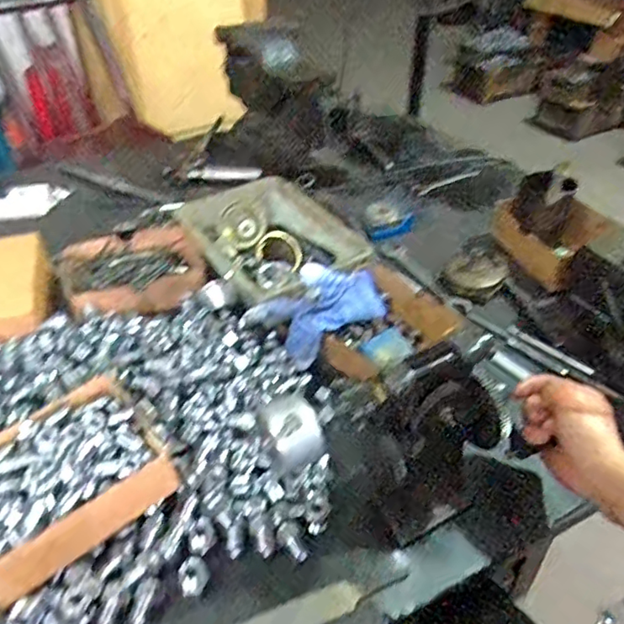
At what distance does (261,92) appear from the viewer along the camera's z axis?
3.869 feet

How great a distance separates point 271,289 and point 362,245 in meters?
0.135

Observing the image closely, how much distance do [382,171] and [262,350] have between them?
1.820 feet

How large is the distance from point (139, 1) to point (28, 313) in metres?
1.813

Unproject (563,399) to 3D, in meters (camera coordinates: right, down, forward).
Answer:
(0.217, 0.076, 0.496)

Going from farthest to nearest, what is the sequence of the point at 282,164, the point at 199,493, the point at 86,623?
the point at 282,164
the point at 199,493
the point at 86,623

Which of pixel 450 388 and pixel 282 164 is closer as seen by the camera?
pixel 450 388

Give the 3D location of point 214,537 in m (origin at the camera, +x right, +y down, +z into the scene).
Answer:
(-0.083, 0.190, 0.482)

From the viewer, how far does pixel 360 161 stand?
3.610ft

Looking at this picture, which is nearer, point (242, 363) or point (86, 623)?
point (86, 623)

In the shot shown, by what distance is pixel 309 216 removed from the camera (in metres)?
0.830

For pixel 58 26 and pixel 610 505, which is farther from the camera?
pixel 58 26

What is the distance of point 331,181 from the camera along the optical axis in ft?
3.688

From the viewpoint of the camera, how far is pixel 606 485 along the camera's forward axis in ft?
1.517

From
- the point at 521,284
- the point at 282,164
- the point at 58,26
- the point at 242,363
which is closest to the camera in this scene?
the point at 242,363

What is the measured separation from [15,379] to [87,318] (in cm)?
10.9

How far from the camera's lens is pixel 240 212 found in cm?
83.6

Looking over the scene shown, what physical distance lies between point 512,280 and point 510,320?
0.081 metres

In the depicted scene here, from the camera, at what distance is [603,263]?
0.646 m

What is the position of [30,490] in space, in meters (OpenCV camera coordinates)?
(-0.213, 0.135, 0.434)

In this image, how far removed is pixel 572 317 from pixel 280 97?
2.447 ft

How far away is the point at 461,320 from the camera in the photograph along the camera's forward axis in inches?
28.88

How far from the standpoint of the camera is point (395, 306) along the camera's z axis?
0.728 m
